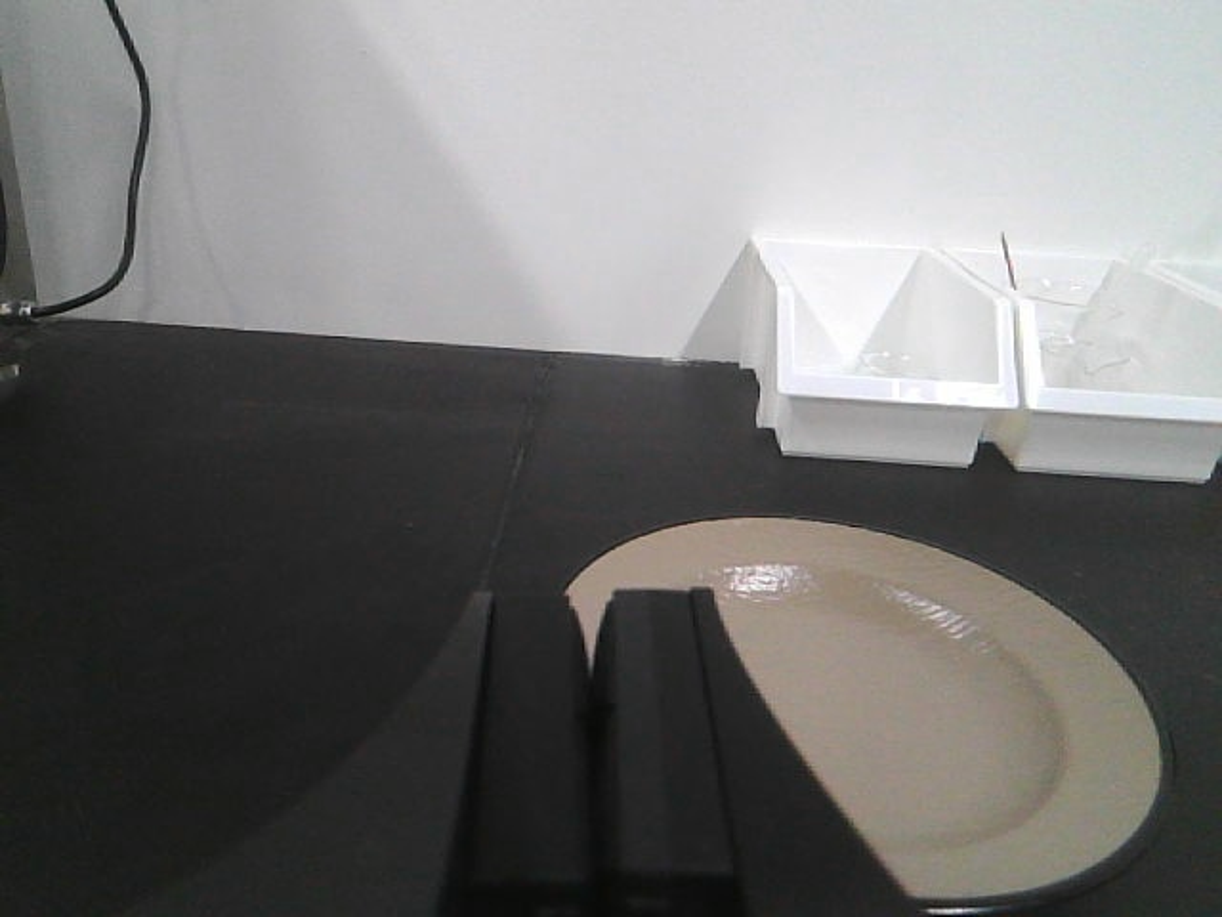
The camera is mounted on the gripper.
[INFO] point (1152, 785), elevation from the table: 49 millimeters
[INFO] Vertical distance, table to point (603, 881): 203 millimeters
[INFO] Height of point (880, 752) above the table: 30 millimeters
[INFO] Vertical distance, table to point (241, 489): 0 millimeters
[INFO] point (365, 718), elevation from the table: 0 millimeters
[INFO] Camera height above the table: 266 millimeters
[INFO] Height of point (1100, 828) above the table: 46 millimeters
